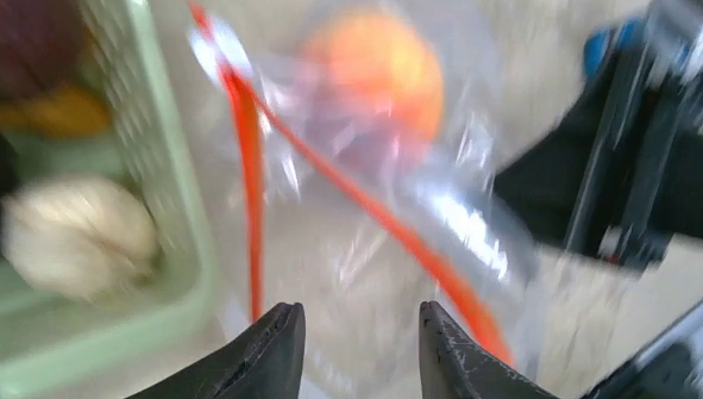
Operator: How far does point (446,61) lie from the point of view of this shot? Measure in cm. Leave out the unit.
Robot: 33
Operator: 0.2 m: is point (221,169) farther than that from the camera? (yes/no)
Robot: Yes
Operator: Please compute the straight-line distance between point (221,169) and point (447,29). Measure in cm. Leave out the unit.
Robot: 17
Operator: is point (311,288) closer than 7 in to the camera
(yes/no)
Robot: No
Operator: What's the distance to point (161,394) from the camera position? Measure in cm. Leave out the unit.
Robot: 8
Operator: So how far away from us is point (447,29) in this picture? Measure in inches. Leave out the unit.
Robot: 13
